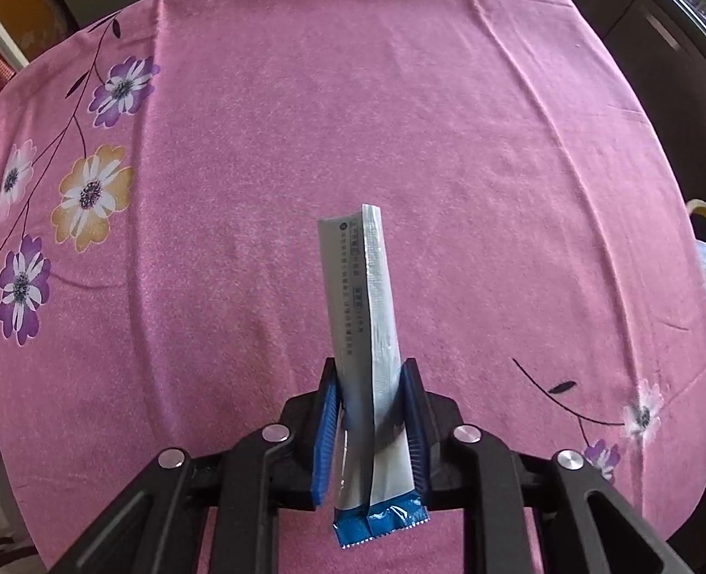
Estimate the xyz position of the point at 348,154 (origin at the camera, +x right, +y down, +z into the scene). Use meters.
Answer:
(-0.003, -0.065, 0.159)

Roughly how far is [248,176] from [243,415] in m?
0.110

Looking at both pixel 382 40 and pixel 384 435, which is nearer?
pixel 384 435

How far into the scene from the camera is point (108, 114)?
15.9 centimetres

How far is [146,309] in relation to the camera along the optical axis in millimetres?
139

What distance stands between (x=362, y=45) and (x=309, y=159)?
0.095 meters

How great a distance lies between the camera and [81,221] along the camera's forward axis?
0.145 meters

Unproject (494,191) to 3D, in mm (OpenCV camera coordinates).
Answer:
(73, -49, 160)

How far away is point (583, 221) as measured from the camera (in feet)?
0.529

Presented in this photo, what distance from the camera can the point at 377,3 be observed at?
18.4 cm

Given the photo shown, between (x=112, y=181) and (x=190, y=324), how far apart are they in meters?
0.099

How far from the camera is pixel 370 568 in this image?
0.396 ft

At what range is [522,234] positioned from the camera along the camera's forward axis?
0.513ft

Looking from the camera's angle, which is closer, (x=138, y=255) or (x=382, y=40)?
(x=138, y=255)

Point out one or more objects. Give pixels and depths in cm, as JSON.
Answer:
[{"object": "long silver wrapper", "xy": [366, 344], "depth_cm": 9.8}, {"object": "pink floral tablecloth", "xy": [427, 144], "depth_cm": 16.3}]

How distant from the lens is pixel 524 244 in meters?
0.155

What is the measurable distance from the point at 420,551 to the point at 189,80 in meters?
0.288

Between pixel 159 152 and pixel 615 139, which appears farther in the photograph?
pixel 615 139
